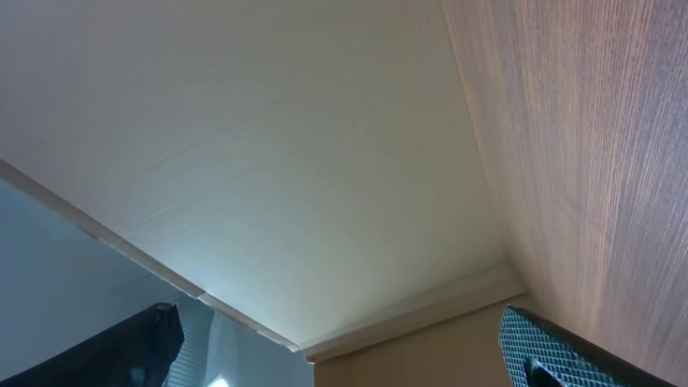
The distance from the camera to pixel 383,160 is 0.721 meters.
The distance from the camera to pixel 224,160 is 0.661 meters.
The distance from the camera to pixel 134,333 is 0.075 meters.
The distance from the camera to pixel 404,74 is 0.604 meters.
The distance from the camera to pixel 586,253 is 0.445 meters.
